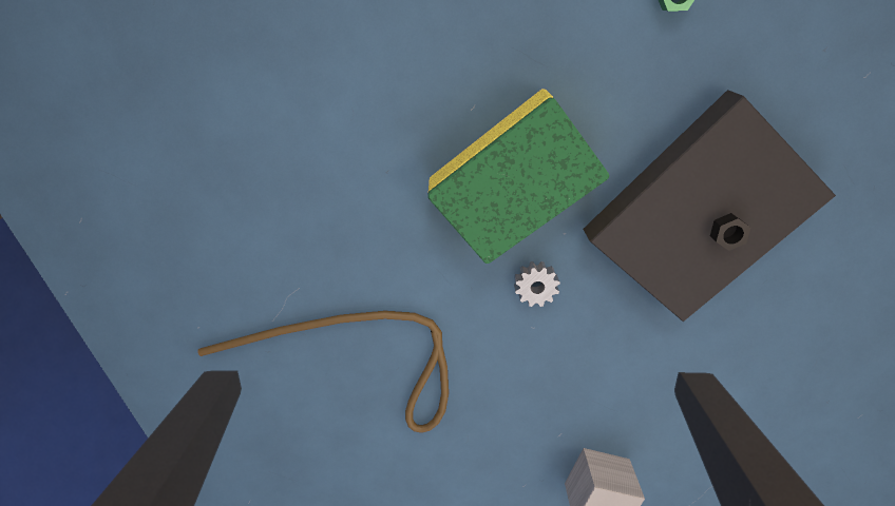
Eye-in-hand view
- Distance, please: fingertips to the gear. Report lengths in inches. No need to be exact. Leave out the unit.
= 11
- fingertips to the block at (603, 481), full move in tool frame pls
Report lengths in inches. No need to be exact. Leave out the unit. Count left and up and forward as positive.
= -5, -11, 9
- my fingertips and the nut at (736, 237): how far apart, in inches? No need to be exact. Leave out the unit.
= 12
- Depth reading at the sponge at (516, 177), in inches? No need to be exact. Leave out the unit.
= 14
- How far is pixel (134, 142) from where the fingertips are, in inches? No need to be exact. Leave out the unit.
= 13
